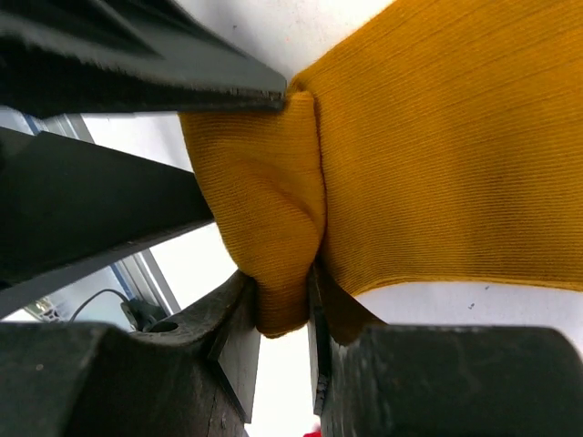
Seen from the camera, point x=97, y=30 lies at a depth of 2.8 in.
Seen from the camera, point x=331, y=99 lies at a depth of 4.2 in.
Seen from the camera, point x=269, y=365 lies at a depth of 9.1 in.
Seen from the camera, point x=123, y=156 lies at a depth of 4.9 in.
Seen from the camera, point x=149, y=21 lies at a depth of 3.3 in.
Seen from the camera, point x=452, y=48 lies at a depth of 3.4 in.
